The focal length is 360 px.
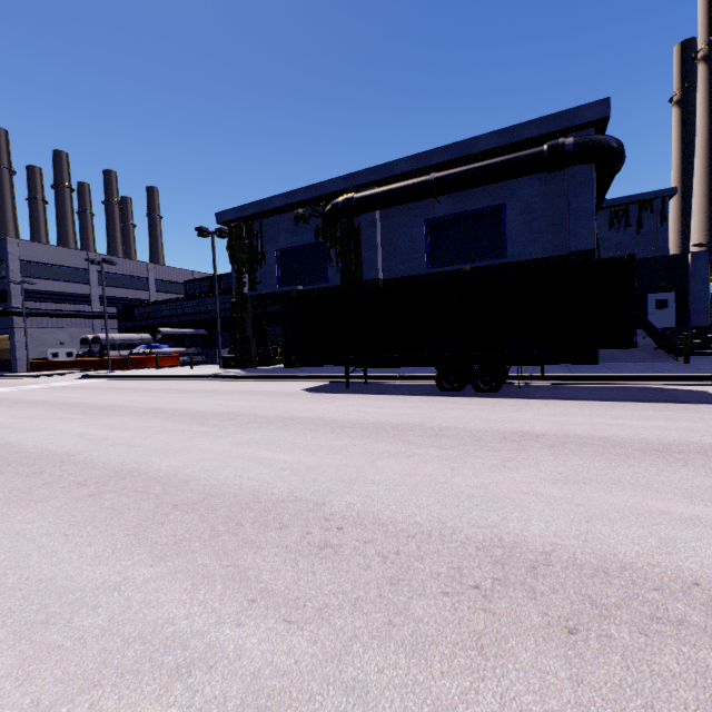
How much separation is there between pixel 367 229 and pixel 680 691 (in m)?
20.0

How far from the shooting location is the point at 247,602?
239 cm

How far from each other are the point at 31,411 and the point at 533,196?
21.3 metres

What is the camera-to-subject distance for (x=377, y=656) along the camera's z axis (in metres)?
1.93

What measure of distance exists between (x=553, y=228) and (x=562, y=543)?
661 inches

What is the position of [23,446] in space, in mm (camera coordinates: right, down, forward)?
(-6417, 1752, 6879)

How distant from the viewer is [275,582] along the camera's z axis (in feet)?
8.45

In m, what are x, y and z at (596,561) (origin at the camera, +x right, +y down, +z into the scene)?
(1.79, 1.52, 2.64)

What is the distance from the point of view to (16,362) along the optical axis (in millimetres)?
39969

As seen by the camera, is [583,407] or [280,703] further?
[583,407]

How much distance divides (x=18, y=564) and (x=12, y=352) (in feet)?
170

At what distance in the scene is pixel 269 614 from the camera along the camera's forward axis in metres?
2.27

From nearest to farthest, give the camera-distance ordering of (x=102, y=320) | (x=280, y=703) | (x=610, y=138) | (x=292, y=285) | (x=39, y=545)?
(x=280, y=703)
(x=39, y=545)
(x=610, y=138)
(x=292, y=285)
(x=102, y=320)

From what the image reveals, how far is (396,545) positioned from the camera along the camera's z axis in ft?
9.73

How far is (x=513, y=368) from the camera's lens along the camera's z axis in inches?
600

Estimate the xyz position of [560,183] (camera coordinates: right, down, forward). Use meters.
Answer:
(9.14, -7.74, 15.94)

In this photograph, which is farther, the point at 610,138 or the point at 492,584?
the point at 610,138

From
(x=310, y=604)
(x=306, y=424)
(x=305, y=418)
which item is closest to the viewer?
(x=310, y=604)

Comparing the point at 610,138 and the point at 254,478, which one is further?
the point at 610,138

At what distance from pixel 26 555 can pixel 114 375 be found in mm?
25013

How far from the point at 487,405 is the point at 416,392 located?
308cm

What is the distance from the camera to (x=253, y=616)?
2256 mm

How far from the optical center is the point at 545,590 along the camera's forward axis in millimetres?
2369
